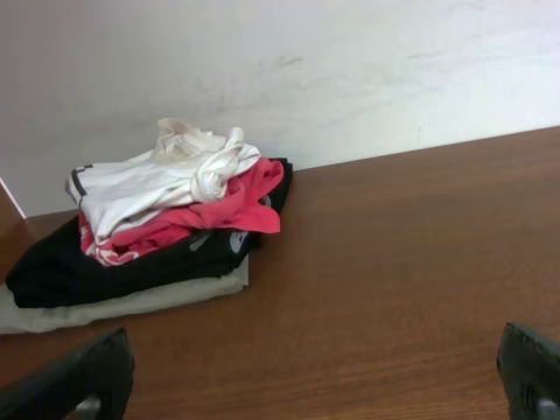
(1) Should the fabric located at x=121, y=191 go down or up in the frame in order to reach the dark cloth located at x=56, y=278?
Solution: down
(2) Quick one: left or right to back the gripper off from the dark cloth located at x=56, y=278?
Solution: right
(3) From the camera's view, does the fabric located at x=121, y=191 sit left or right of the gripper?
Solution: left
